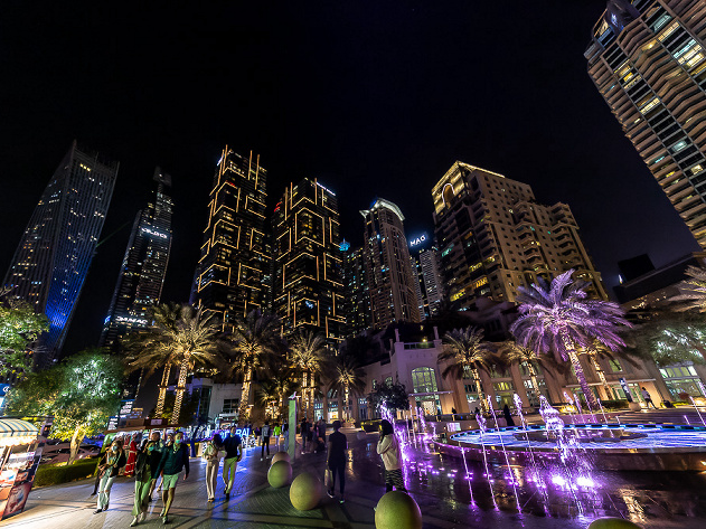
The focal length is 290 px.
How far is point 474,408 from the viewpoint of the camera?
133ft

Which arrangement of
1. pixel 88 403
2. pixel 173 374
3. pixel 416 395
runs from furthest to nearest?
pixel 173 374 > pixel 416 395 > pixel 88 403

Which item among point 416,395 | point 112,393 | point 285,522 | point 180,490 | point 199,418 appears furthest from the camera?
point 199,418

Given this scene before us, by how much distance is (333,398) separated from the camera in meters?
66.1

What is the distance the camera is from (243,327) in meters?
31.9

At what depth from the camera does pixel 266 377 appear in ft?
113

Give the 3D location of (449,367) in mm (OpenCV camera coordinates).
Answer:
(12606, 13411, 38340)

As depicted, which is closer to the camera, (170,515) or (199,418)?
(170,515)

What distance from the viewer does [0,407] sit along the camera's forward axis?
11495 millimetres

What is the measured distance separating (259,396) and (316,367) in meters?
15.9

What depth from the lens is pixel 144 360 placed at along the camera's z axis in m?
25.9

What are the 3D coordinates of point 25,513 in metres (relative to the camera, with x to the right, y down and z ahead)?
(-9.10, 6.93, 8.32)

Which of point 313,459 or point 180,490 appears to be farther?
point 313,459

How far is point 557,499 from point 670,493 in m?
2.48

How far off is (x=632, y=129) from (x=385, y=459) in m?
112

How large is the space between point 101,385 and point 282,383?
20386mm

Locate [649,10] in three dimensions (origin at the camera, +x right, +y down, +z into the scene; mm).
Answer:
(76921, -65923, 75226)

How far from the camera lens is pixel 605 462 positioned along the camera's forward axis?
29.3 feet

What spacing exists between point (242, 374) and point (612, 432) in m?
34.5

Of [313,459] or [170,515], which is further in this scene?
[313,459]

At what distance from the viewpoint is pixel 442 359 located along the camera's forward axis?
1592 inches

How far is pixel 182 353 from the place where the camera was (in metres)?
27.2

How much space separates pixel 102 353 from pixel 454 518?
36.2m
